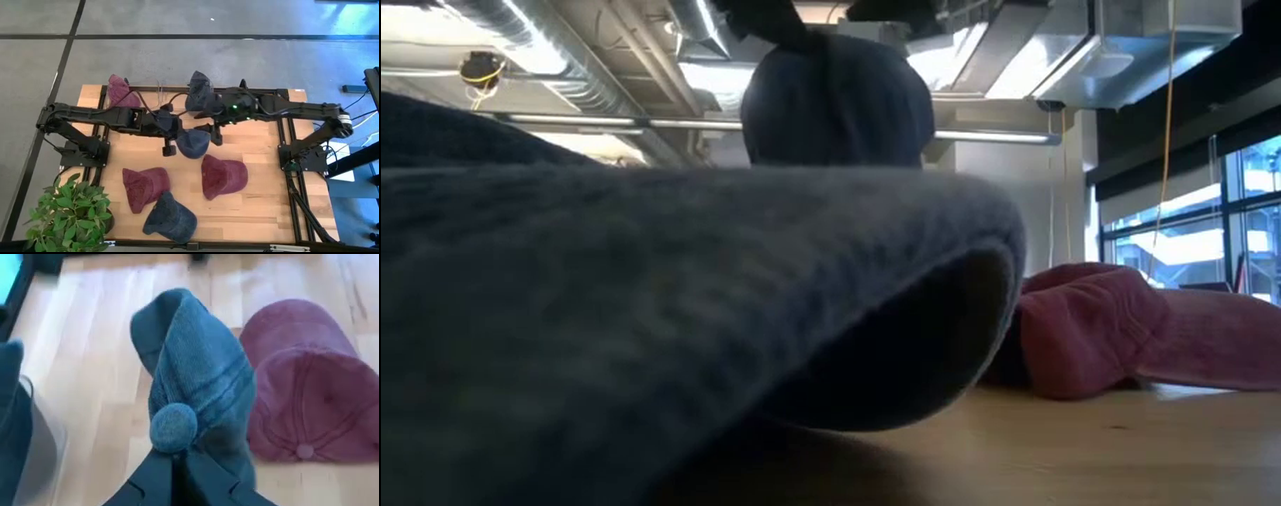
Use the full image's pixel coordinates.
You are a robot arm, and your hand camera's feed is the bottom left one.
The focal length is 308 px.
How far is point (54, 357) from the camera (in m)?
0.485
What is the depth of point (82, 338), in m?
0.492
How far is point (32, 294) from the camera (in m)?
0.569
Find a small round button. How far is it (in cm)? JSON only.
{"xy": [174, 428], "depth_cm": 9.7}
